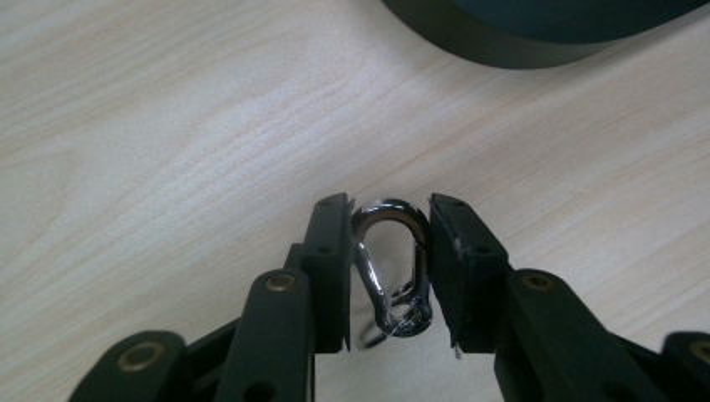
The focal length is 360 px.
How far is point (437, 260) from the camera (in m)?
0.10
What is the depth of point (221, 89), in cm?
13.4
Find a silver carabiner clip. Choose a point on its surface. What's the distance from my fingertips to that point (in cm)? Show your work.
Where the fingertips would meet: pixel (386, 225), depth ≈ 11.4 cm
Silver carabiner clip: pixel (406, 325), depth ≈ 10.8 cm
Ahead = object depth − fingertip depth = 10.8 − 11.4 = -0.6 cm
Right of the fingertips ≈ 0.6 cm
Down from the fingertips ≈ 3.0 cm
Distance = √(ahead² + right² + down²) = √((-0.6)² + 0.6² + 3.0²) = 3.1 cm
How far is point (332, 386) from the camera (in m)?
0.15
